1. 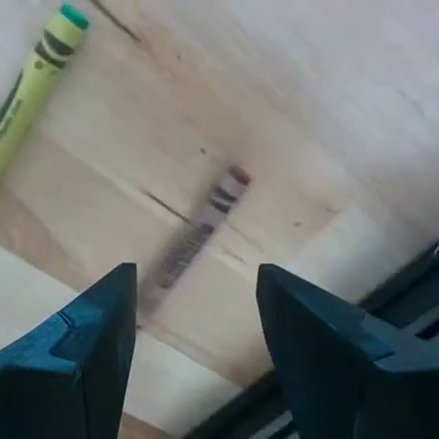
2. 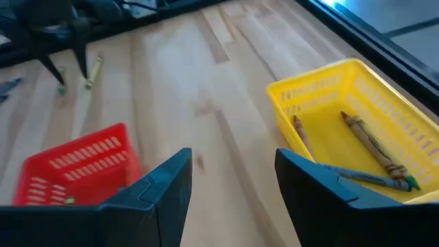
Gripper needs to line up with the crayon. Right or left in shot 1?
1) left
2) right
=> 1
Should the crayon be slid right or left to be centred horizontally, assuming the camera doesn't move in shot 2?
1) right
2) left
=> 2
